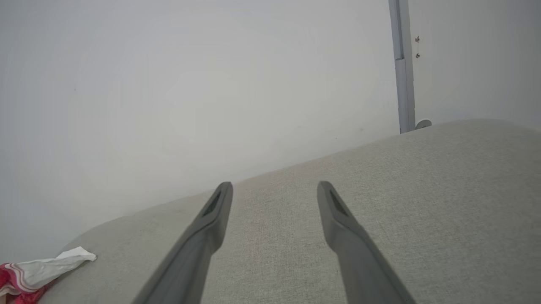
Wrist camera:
the spot at column 222, row 176 vs the spot at column 448, row 256 nearer: The spot at column 448, row 256
depth reading for the spot at column 365, row 82: 50.2 cm
less depth (the spot at column 351, row 181 vs the spot at column 89, row 135): The spot at column 351, row 181
viewer distance to the spot at column 59, row 96: 53.6 cm
the spot at column 357, row 35 depth: 45.6 cm
